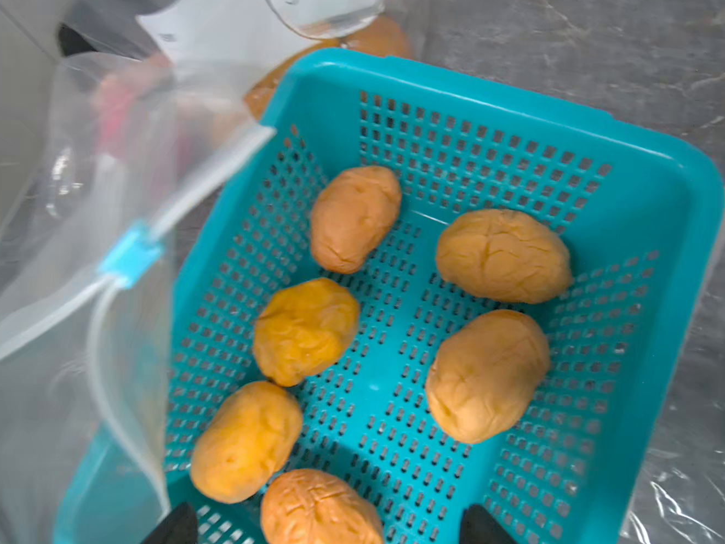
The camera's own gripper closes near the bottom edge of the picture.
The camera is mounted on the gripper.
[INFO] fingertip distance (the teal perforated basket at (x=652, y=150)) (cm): 24
